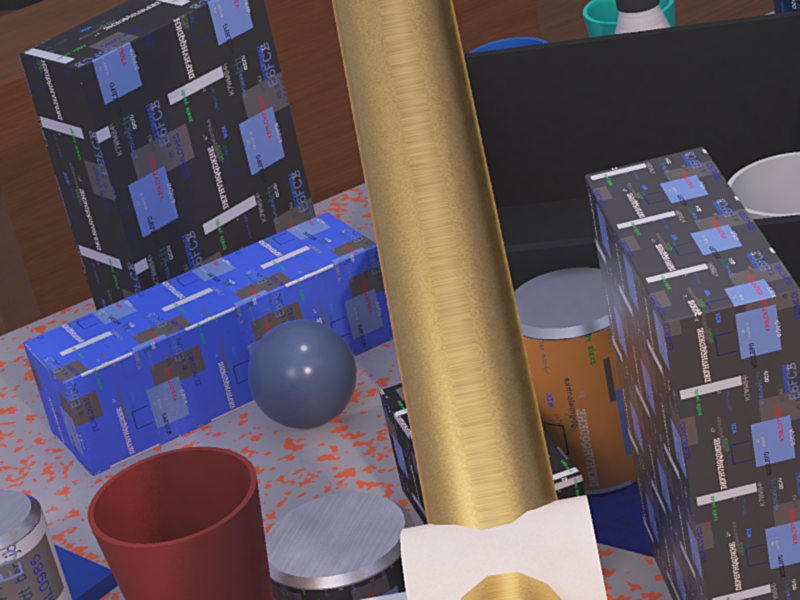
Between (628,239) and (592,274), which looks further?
(592,274)

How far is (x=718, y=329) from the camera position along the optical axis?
2.958ft

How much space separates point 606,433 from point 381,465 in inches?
6.24

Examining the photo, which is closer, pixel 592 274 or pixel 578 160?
pixel 592 274

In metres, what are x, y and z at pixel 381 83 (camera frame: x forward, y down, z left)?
(0.719, -0.073, 0.006)

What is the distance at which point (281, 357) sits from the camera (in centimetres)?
127.2

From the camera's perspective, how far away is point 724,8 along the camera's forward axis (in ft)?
12.509

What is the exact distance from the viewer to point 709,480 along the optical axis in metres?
0.936

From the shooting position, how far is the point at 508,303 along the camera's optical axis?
69.1 centimetres

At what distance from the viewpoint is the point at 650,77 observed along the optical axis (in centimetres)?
145.1

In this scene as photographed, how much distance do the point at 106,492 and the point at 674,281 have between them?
0.325 m

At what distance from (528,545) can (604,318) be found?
0.504 metres

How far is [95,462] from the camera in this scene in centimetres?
130.7

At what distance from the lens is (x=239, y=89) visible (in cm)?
141.6

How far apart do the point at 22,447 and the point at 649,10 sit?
1.688ft

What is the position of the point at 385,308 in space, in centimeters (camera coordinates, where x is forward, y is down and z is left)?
(137.5, 0.5, 0.9)

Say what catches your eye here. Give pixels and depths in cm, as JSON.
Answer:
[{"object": "box", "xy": [201, 340], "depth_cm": 131.5}]

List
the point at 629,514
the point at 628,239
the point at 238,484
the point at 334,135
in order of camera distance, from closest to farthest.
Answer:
the point at 628,239 → the point at 238,484 → the point at 629,514 → the point at 334,135
